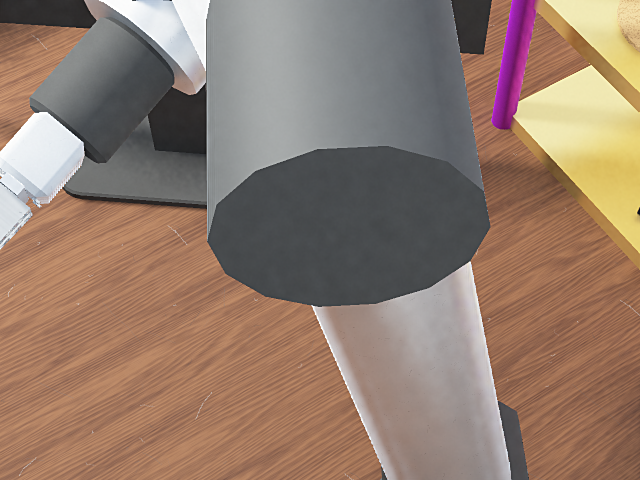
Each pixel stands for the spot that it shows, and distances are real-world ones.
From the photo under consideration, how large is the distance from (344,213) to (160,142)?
665mm

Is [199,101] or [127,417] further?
[199,101]

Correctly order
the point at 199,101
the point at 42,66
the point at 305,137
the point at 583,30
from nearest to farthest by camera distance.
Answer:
the point at 305,137, the point at 583,30, the point at 199,101, the point at 42,66

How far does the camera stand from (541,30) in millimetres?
1133

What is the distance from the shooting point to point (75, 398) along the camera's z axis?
36.00 inches

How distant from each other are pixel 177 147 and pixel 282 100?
670 millimetres

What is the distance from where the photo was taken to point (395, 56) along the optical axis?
1.262 feet

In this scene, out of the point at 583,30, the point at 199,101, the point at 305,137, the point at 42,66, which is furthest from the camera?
the point at 42,66

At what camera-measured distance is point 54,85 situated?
0.58 metres

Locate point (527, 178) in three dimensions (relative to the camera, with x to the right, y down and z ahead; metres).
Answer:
(0.187, -0.055, 1.031)

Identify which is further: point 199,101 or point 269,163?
point 199,101

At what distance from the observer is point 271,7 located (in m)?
0.40

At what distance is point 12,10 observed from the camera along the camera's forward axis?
948mm

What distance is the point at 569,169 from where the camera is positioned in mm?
1014

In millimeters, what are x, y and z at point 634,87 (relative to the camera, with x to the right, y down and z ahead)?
(237, -115, 864)

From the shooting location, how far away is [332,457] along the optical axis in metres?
0.88

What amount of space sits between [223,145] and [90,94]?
0.21m

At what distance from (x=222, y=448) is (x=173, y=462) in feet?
0.13

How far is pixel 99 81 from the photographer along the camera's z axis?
0.58m

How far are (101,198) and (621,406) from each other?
477 mm

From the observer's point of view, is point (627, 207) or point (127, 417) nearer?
point (127, 417)

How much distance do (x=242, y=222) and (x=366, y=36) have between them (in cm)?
7.5

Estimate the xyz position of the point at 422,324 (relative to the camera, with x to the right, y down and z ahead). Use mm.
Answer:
(44, 36, 491)
